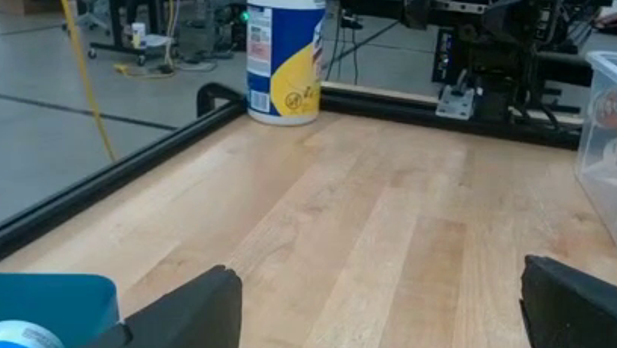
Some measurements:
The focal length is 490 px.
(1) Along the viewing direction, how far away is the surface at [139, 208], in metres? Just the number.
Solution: 0.475
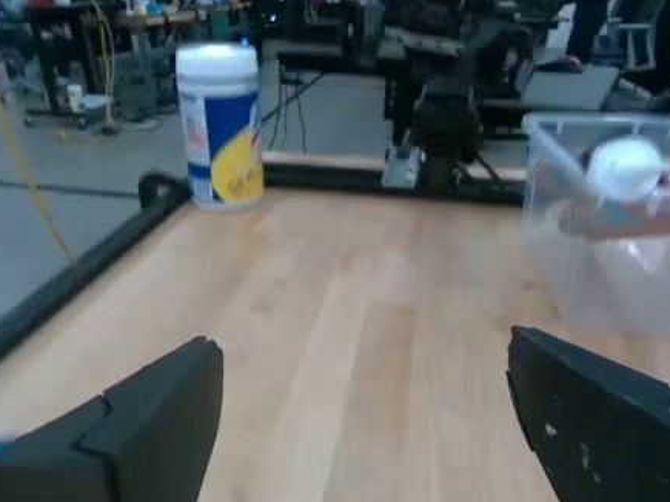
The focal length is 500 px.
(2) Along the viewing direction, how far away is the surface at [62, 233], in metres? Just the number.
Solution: 2.431
